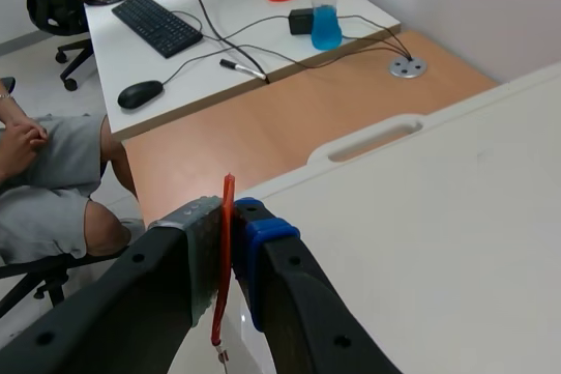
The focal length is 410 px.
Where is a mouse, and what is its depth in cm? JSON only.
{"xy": [134, 96], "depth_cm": 87.2}
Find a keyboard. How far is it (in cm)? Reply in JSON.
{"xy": [161, 29], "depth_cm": 106.7}
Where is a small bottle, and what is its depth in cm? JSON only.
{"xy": [325, 24], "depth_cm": 87.4}
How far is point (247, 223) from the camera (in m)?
0.11
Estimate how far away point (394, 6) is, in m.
0.94
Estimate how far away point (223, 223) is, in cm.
12.3
